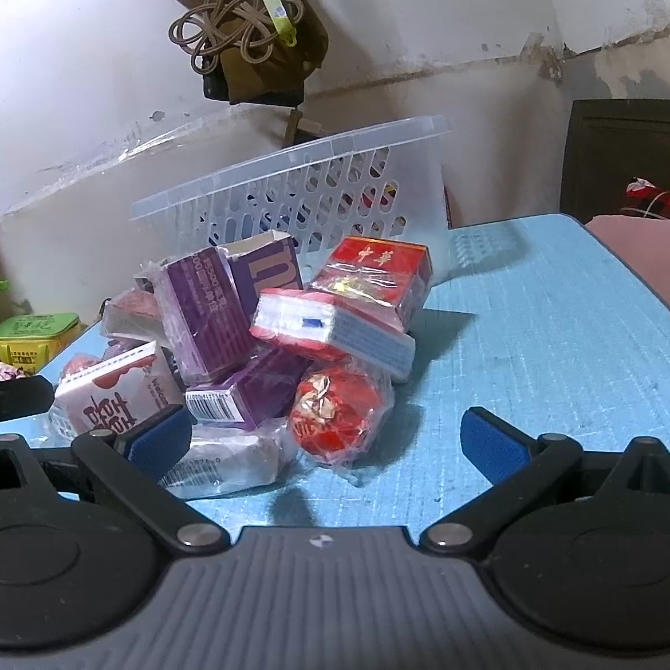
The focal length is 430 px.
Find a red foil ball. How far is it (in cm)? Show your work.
Location: (333, 413)
Edge pixels: (311, 457), (364, 362)
Span in the image = √((364 - 311)² + (457 - 362)²) = 109 px
True span ≈ 4.8 cm
Depth = focal length × true span / span in the image = 430 × 4.8 / 109 = 18.9 cm
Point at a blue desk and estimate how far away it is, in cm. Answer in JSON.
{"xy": [591, 361], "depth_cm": 19.5}
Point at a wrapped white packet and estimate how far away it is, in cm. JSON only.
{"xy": [224, 464], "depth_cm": 18.1}
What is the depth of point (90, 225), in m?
1.04
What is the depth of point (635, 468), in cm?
6.5
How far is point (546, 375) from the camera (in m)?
0.20
